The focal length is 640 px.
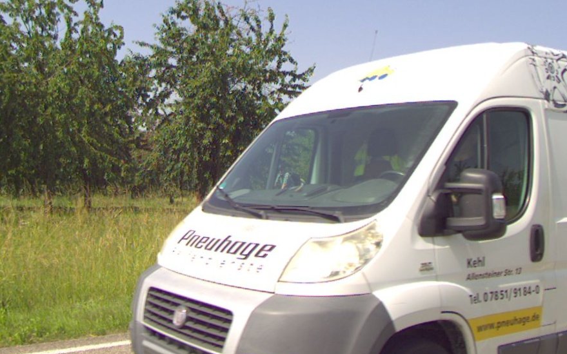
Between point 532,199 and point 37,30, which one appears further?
point 37,30

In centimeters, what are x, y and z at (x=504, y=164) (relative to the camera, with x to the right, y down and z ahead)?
(189, -11, 597)

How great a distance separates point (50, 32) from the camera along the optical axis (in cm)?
1902

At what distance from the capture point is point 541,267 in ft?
14.4

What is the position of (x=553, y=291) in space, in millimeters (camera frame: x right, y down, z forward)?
(1678, 695, 4369)

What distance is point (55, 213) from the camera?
10.6m

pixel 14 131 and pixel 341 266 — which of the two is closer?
pixel 341 266

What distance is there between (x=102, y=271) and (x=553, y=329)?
5.97m

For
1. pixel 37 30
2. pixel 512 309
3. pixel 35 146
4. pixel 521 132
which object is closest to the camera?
pixel 512 309

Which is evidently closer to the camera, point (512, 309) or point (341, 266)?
point (512, 309)

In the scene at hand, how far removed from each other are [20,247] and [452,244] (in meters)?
5.88

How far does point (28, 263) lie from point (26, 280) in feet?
2.75

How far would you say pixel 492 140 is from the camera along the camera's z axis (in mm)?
5908

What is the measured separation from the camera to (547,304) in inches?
174

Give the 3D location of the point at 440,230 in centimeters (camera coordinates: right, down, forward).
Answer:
(101, 34, 439)

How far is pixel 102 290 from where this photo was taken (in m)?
8.28

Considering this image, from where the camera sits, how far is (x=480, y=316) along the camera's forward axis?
404 cm

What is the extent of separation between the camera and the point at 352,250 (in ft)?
15.3

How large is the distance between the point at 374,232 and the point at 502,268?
0.87 metres

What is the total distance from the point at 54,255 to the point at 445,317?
6108mm

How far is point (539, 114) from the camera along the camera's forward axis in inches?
193

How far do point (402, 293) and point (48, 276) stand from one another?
5.75 metres

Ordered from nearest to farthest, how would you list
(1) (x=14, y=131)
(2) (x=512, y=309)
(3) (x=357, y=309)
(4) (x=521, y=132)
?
(2) (x=512, y=309) → (3) (x=357, y=309) → (4) (x=521, y=132) → (1) (x=14, y=131)
